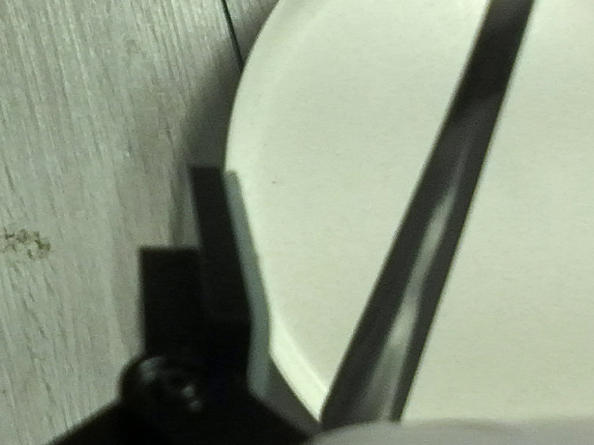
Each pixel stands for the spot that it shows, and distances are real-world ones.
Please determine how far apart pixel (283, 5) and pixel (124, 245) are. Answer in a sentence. The distance from pixel (283, 5) to pixel (124, 245) is 10.9 centimetres.
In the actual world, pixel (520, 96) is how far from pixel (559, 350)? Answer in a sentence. The distance separating pixel (520, 96) and pixel (559, 350) is roughly 10.5 centimetres.
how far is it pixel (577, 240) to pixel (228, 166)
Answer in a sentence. From pixel (577, 240) to pixel (228, 166) it is 15.6 centimetres.
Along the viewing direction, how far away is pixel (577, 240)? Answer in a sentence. The distance from the camera to pixel (577, 240) is 42.3 centimetres.
